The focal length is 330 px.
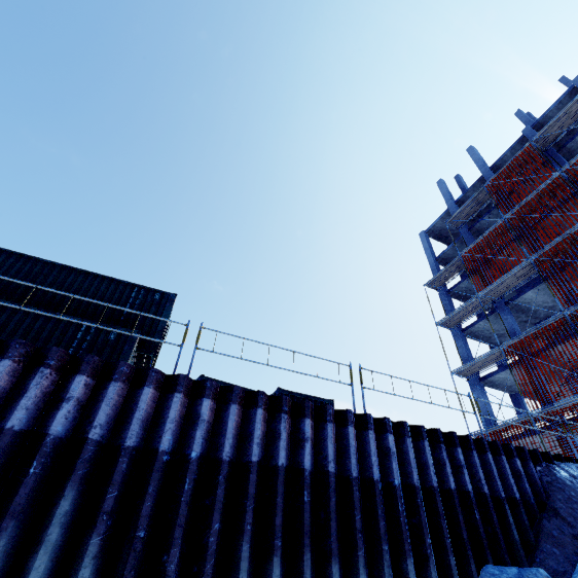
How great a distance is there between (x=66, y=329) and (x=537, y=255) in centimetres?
2327

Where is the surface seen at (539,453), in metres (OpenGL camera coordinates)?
(6.79, -4.41, -8.82)

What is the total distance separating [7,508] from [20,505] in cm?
12

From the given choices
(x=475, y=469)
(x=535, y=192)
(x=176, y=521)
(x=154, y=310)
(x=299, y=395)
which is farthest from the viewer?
(x=535, y=192)

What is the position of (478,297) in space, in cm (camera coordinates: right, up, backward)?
(1305, -54, -2205)

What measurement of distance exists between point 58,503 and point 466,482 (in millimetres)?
7579

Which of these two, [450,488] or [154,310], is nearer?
[450,488]

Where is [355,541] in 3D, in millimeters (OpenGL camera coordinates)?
(1135, -4226, -5695)

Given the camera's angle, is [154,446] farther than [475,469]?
No

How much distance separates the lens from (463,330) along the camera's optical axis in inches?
995

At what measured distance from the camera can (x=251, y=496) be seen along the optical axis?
5.42m

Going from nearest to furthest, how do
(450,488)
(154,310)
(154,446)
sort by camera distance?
(154,446), (450,488), (154,310)

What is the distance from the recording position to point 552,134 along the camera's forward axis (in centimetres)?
2122

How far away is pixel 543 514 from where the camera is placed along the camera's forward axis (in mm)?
7470

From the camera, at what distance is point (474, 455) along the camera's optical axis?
7831mm

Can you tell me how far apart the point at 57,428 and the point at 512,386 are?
2684 cm

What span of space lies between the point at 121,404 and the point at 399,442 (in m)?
5.63

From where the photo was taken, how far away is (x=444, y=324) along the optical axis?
2504 centimetres

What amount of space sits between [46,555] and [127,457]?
48.1 inches

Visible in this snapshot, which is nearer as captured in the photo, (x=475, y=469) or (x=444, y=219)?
(x=475, y=469)

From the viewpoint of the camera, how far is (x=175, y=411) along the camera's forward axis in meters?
5.66

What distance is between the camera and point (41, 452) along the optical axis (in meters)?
4.69

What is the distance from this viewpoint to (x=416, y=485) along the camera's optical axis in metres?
6.73
